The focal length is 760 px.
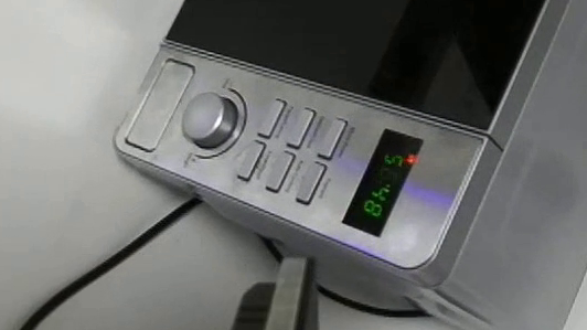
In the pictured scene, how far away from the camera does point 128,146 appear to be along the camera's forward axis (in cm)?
48.8

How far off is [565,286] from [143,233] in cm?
32.0

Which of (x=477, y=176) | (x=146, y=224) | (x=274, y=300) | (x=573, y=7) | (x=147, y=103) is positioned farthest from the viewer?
(x=146, y=224)

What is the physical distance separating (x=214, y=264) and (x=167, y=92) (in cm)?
19.2

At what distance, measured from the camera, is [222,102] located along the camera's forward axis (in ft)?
1.464

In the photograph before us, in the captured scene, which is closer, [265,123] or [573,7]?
[573,7]

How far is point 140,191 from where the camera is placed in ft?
1.790

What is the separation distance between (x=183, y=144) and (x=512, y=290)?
0.725 feet

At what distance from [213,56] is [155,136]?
0.061 m

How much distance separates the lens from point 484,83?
0.375 metres

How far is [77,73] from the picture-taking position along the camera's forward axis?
1.571 ft

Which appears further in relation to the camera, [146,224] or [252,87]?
[146,224]

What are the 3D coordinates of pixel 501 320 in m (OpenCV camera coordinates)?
(0.133, 0.100, 0.470)

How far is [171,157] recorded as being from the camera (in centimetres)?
46.4

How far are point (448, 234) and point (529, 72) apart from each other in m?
0.096

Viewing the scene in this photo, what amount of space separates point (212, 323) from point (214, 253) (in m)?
0.068

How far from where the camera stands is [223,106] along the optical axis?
0.443 metres

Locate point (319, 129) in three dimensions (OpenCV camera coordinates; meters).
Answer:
(0.015, -0.019, 0.416)

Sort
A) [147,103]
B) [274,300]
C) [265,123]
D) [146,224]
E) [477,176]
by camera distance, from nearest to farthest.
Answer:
[274,300], [477,176], [265,123], [147,103], [146,224]

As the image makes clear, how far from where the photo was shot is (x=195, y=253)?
1.988ft

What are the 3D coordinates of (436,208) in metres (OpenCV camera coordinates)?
(0.070, 0.021, 0.363)

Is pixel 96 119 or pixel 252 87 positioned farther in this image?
pixel 96 119

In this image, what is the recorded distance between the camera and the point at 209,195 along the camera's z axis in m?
0.463
